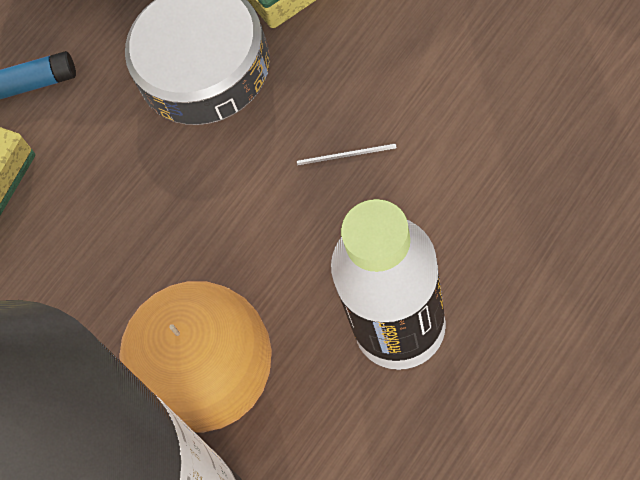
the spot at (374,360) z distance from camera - 59.3 cm
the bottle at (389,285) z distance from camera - 50.4 cm
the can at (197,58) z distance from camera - 65.5 cm
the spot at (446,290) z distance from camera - 60.8 cm
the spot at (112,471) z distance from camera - 36.0 cm
